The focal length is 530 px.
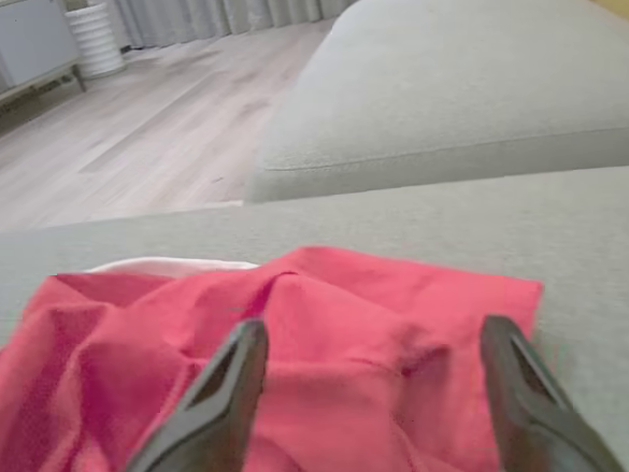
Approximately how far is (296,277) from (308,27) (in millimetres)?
3399

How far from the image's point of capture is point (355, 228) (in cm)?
34.2

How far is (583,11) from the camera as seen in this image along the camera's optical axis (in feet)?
2.718

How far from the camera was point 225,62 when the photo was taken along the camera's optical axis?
2909mm

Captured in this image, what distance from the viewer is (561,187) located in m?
0.343

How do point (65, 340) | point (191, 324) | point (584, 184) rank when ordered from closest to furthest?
point (65, 340) < point (191, 324) < point (584, 184)

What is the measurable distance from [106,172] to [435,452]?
1.776 metres

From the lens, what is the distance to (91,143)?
2085 mm

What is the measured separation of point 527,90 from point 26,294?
0.507m

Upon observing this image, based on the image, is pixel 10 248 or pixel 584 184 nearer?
pixel 584 184

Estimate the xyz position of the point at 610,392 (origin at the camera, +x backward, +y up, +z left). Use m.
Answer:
(-0.184, -0.059, -0.112)

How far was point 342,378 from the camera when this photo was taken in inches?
5.12

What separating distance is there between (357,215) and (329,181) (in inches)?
8.58

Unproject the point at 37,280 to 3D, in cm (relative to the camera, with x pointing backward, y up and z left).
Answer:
(-37.4, -3.1, 18.7)

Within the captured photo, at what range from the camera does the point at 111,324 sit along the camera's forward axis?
6.80 inches

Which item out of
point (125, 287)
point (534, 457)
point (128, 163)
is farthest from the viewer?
point (128, 163)

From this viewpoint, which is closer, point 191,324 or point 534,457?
point 534,457

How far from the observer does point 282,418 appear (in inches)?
5.33

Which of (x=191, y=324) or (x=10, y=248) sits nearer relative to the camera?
(x=191, y=324)

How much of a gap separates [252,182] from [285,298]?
17.27 inches

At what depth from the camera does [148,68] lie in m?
3.197

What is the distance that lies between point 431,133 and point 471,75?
4.62 inches

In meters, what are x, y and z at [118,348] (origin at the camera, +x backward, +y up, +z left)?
(-0.166, -0.035, 0.060)
